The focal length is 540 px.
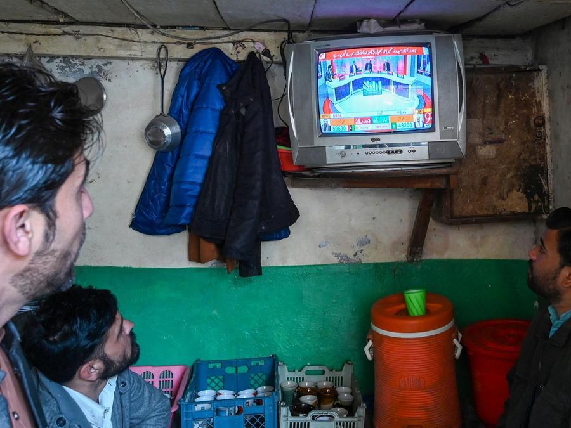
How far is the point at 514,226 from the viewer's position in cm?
311

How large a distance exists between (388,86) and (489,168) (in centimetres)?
83

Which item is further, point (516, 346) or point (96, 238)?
point (96, 238)

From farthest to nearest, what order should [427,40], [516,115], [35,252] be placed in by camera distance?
[516,115] → [427,40] → [35,252]

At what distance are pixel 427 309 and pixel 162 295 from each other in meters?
1.46

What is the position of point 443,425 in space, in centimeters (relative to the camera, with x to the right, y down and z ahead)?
(76, 102, 261)

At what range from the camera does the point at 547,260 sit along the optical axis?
82.8 inches

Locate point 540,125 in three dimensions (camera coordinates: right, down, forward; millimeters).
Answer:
(1351, -467, 2879)

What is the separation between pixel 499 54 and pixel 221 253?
1.87 m

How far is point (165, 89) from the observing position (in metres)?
2.92

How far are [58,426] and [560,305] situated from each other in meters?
1.83

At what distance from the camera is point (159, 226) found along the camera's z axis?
2.89 m

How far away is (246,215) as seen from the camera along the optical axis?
262 cm

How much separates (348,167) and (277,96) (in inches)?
26.4

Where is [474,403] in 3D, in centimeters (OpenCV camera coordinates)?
(100, 101, 288)

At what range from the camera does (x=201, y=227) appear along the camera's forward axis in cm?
263

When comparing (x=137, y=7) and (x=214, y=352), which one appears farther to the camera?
(x=214, y=352)

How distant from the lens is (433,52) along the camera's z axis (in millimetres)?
2380

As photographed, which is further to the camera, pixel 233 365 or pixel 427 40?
pixel 233 365

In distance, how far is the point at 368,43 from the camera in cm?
239

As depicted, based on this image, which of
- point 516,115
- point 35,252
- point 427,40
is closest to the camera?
point 35,252

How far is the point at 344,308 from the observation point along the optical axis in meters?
3.12

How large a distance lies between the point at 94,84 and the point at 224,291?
1.34m
